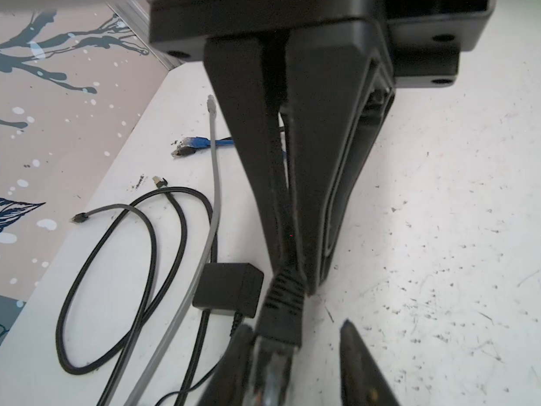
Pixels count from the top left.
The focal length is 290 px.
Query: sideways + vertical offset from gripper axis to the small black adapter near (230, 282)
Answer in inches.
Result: It's 2 inches to the left and 4 inches down.
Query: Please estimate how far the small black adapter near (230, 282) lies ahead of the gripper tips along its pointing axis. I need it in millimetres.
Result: Around 112 millimetres to go.
